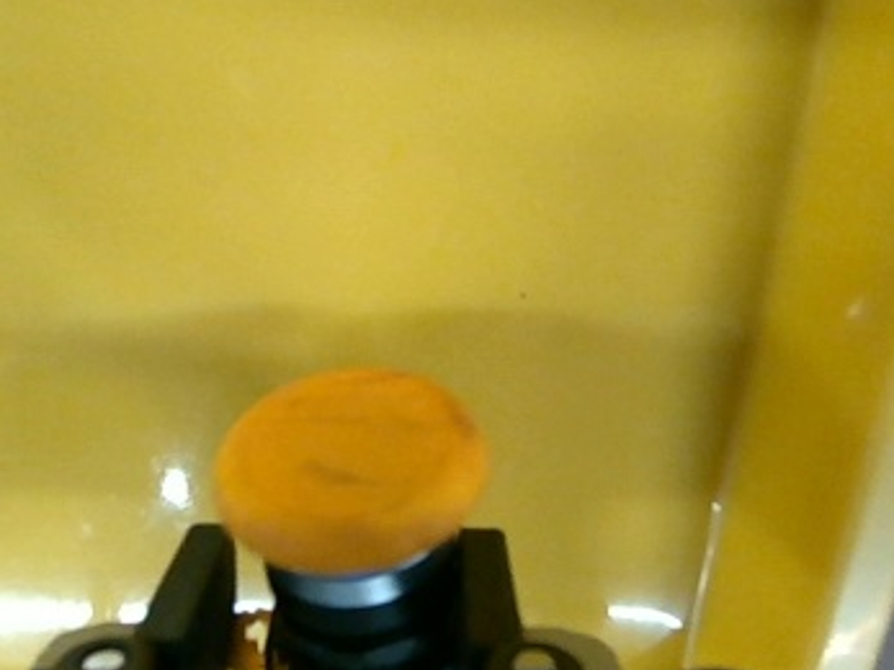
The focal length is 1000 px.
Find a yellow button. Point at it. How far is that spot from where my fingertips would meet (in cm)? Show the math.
Where the fingertips would meet: pixel (353, 588), depth ~ 16.4 cm
Yellow button: pixel (354, 467), depth ~ 14.3 cm
Forward = object depth - fingertip depth = 14.3 - 16.4 = -2.1 cm
Right of the fingertips ~ 0.2 cm
Down from the fingertips ~ -2.5 cm
Straight-line distance = sqrt(forward**2 + right**2 + down**2) = sqrt((-2.1)**2 + 0.2**2 + (-2.5)**2) = 3.3 cm
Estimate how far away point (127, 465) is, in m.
0.199
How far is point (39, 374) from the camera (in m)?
0.189
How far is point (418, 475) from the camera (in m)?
0.141
